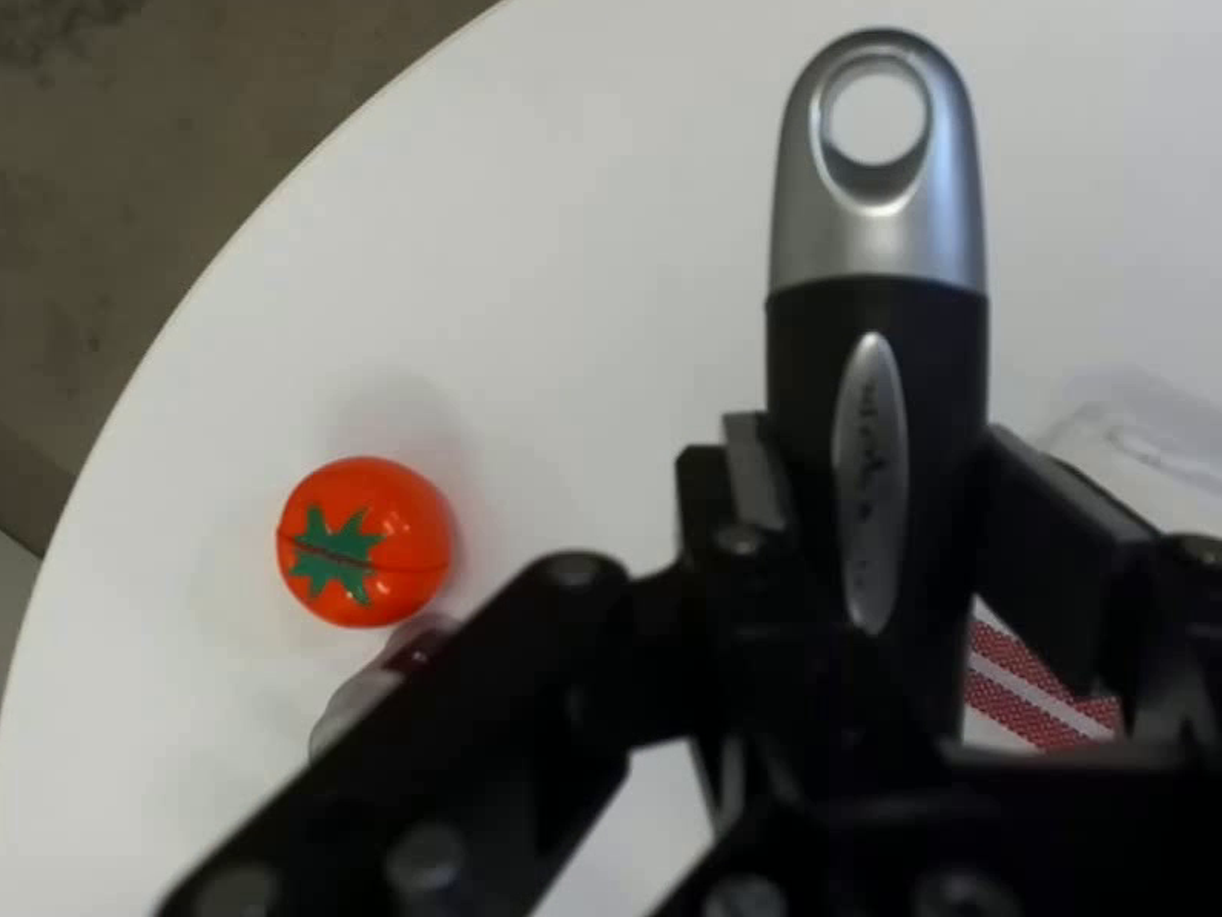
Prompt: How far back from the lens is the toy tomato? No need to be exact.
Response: ~379 mm

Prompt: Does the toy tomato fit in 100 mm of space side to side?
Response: yes

